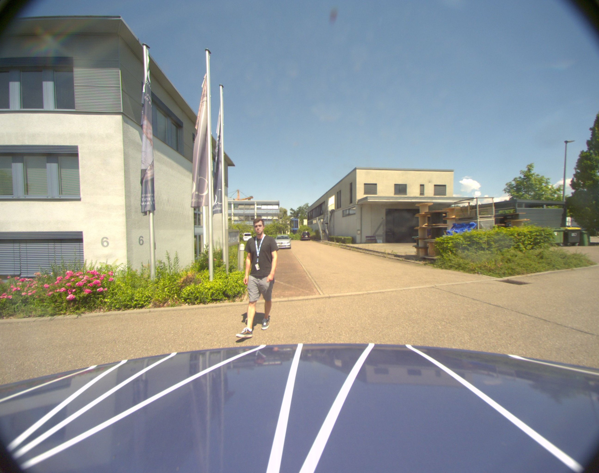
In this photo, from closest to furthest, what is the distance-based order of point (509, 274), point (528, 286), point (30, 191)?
point (528, 286), point (509, 274), point (30, 191)

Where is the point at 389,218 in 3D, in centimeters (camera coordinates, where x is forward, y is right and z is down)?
(2602, 1093, -254)

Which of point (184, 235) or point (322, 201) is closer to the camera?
point (184, 235)

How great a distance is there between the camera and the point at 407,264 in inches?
415

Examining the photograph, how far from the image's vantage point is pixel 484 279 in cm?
673

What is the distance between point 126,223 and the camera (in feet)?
26.9

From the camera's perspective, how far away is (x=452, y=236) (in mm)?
8638

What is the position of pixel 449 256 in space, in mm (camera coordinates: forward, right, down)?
(8419, 5942, 686)

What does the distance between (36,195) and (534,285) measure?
1715 centimetres

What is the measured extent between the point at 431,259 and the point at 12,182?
17.3 m

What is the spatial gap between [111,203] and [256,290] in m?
8.24

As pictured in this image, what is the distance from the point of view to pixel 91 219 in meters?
7.94

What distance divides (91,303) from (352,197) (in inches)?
995

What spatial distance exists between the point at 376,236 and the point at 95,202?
80.2 feet

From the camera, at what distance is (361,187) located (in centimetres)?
2505

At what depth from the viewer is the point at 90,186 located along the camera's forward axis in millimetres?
7859

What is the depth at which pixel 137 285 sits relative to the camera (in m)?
5.66

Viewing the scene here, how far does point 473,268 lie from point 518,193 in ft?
77.3

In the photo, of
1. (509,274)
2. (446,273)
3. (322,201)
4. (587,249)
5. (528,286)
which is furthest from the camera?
(322,201)

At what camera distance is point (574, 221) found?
1533cm

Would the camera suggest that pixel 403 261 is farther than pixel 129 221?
Yes

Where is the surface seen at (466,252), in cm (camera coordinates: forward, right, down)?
(838, 662, 54)
